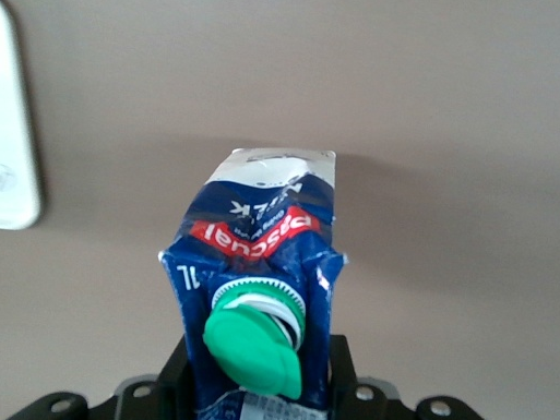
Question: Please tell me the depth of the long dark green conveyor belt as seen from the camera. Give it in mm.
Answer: no long dark green conveyor belt in view

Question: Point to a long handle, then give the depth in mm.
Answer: not in view

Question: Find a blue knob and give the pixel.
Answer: not in this picture

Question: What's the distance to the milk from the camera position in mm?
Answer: 136mm

